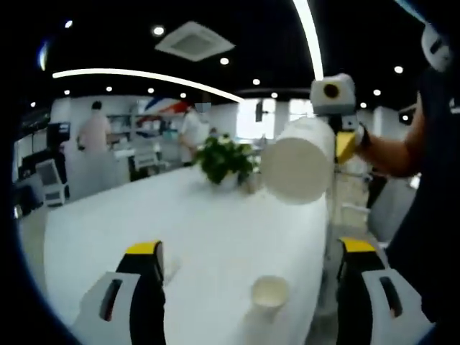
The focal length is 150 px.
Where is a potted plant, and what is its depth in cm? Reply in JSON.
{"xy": [224, 157], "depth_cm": 76.8}
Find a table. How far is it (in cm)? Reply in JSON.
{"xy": [144, 215], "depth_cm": 54.0}
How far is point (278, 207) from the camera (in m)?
0.725
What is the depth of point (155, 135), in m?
4.688
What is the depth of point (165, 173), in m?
1.157
